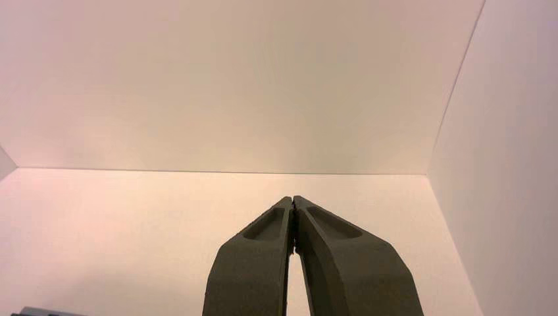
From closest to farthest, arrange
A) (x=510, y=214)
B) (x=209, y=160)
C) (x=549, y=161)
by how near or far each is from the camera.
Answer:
1. (x=549, y=161)
2. (x=510, y=214)
3. (x=209, y=160)

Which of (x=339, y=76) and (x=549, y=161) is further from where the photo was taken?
(x=339, y=76)

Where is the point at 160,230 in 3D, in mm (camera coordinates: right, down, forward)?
(-231, 145, 548)

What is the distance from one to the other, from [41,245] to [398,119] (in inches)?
28.95

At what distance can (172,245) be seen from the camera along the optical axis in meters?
0.52

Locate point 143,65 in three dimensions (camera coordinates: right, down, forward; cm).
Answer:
(-25.4, -17.2, 52.8)

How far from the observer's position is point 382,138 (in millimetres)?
569

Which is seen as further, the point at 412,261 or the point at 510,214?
the point at 412,261

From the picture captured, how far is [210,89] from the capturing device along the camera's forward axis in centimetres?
54.3

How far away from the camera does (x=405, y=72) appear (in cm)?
48.3

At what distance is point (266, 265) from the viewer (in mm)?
74

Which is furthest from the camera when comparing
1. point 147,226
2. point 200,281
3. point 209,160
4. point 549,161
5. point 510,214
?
point 209,160

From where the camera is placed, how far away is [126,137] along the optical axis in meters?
0.64

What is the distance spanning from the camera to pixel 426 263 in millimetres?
466

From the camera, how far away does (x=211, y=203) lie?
591 millimetres

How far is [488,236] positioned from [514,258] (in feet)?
0.16

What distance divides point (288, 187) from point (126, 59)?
0.41m

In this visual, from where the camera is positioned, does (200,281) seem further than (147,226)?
No

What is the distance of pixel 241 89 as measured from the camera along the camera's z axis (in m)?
0.54

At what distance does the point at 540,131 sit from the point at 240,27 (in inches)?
17.24

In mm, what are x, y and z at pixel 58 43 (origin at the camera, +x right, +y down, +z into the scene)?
(-410, -213, 520)

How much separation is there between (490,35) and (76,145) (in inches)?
33.88

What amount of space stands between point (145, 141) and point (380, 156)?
52.9 centimetres
